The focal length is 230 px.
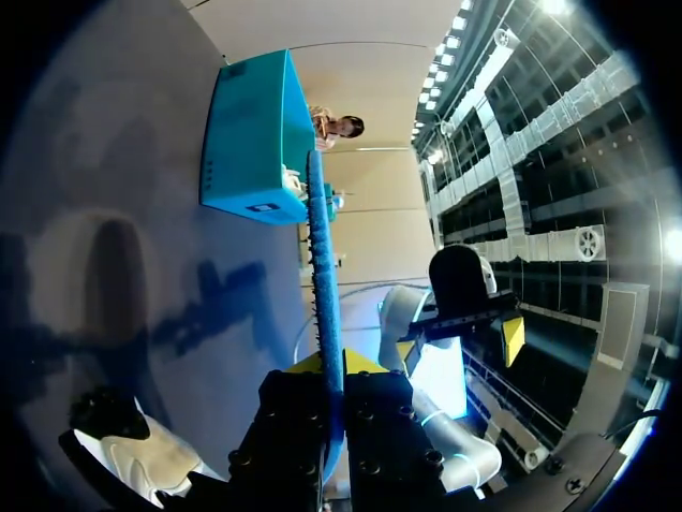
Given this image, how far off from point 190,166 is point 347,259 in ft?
6.72

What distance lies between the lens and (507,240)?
167.80 inches

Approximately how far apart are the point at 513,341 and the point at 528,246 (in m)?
5.22

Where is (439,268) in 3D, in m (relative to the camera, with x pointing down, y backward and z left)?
(0.015, -0.254, -0.118)

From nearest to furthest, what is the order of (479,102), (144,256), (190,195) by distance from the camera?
(144,256)
(190,195)
(479,102)

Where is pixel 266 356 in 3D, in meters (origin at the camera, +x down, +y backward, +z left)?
(0.253, -0.509, 0.187)

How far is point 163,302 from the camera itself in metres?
0.21

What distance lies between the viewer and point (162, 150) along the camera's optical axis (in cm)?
19.9

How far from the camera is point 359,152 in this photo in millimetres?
2562

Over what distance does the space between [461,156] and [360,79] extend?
5400 millimetres

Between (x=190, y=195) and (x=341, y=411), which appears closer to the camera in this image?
(x=341, y=411)

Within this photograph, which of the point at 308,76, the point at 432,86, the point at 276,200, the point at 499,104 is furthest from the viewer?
the point at 432,86

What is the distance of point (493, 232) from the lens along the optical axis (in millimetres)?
4972

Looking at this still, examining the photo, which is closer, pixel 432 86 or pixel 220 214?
pixel 220 214

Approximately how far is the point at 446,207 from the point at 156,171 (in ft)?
24.65

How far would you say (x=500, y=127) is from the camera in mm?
3553

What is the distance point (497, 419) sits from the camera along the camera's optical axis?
3766 millimetres

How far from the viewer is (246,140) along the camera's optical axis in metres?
0.29

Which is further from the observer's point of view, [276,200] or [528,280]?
[528,280]

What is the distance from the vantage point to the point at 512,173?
3.71 m

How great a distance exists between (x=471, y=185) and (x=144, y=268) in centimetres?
665.5

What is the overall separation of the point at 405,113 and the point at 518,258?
4.39 metres

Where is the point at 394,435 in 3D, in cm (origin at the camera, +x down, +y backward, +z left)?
(5.7, -5.4, -1.7)
